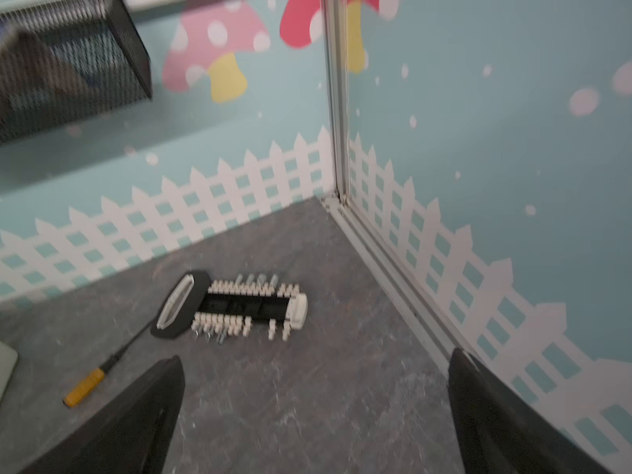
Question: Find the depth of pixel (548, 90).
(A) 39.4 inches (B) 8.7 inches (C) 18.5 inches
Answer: (B)

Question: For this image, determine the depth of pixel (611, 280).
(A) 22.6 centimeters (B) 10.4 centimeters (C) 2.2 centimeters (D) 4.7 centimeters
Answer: (A)

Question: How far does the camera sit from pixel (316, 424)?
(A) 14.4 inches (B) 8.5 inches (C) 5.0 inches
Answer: (A)

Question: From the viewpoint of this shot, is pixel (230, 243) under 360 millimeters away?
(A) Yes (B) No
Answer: (B)

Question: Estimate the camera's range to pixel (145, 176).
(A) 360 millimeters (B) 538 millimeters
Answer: (B)

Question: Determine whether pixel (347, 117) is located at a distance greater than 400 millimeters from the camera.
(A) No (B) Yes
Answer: (B)

